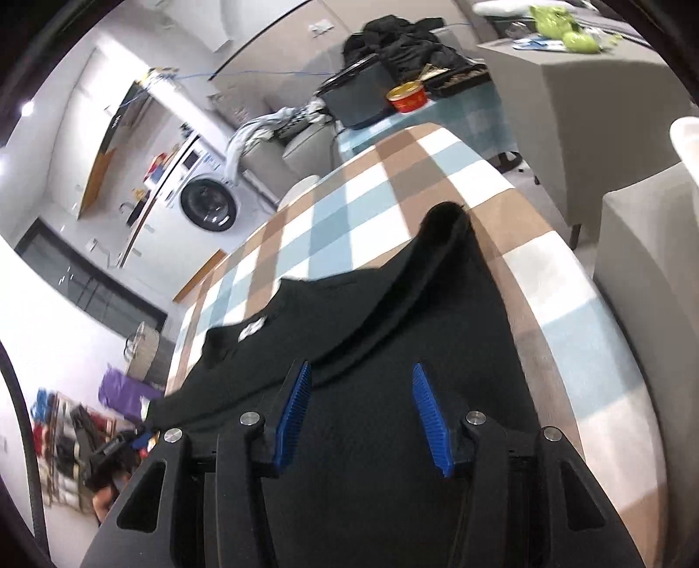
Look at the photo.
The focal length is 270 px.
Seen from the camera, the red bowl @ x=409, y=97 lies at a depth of 69.1 centimetres.
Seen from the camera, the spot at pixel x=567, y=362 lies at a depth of 12.0 centimetres.
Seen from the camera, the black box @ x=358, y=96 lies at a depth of 76.9 centimetres.
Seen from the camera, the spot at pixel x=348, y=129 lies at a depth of 98.0 centimetres.
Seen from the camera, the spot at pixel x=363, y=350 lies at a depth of 20.1 centimetres.
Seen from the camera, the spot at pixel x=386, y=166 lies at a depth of 39.5 centimetres.
